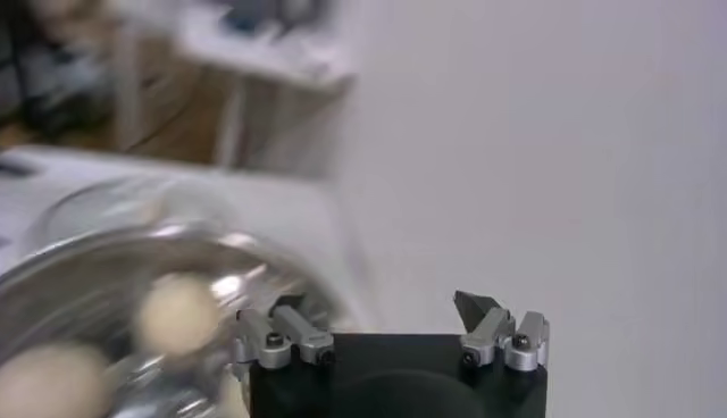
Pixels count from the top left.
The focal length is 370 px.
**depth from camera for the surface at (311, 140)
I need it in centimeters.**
104.8 cm.

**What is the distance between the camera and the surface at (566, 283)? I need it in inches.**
13.7 in.

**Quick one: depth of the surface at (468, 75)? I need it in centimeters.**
50.1 cm.

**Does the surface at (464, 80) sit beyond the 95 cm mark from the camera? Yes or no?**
No.

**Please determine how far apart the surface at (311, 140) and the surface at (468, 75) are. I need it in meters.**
0.621 m.

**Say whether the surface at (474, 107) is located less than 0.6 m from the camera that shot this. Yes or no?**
Yes.

